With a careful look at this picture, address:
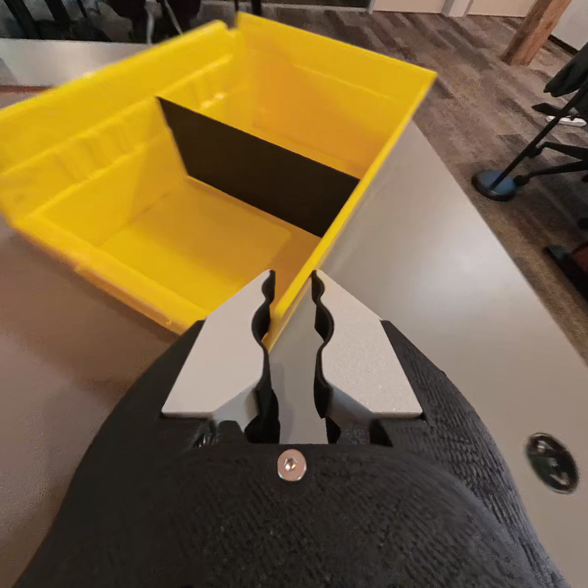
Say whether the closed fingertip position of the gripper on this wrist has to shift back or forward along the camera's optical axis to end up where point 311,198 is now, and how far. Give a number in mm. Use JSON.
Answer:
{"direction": "forward", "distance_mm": 58}

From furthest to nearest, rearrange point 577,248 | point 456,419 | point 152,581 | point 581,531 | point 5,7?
point 5,7 → point 577,248 → point 581,531 → point 456,419 → point 152,581

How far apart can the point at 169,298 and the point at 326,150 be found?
0.264 metres

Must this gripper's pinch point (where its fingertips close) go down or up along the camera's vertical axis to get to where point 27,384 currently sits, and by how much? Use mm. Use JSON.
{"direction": "down", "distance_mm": 76}

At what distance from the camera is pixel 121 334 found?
19.3cm

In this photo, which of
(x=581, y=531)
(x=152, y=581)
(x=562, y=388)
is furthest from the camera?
(x=562, y=388)

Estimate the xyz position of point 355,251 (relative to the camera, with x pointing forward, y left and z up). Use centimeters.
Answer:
(25.0, -6.2, 4.3)

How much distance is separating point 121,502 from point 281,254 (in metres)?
0.205

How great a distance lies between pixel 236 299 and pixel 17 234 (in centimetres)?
26.8

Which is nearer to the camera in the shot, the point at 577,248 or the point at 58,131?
the point at 58,131

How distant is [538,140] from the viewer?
47.20 inches

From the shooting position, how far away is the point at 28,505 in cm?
14.2

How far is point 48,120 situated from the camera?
16.2 centimetres

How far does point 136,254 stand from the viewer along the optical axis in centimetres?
22.5

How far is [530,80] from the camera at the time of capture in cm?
220.4

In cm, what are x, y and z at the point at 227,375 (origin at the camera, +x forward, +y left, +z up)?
(7.3, 2.0, -2.4)

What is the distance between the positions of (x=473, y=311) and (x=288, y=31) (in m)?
0.322

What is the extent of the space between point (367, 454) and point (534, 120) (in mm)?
2862

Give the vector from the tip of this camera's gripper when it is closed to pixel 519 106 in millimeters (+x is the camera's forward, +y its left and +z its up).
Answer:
(1795, -1784, 1466)

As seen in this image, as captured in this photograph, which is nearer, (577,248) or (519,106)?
(577,248)

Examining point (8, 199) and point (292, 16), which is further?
point (292, 16)

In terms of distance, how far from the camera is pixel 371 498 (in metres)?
0.045

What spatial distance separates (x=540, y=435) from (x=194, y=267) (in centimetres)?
30.0

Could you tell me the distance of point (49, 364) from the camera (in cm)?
17.8

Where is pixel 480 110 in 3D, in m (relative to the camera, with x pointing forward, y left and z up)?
(1.881, -1.419, 1.402)

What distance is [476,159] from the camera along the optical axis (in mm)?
1567

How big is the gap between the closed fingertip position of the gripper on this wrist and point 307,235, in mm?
103
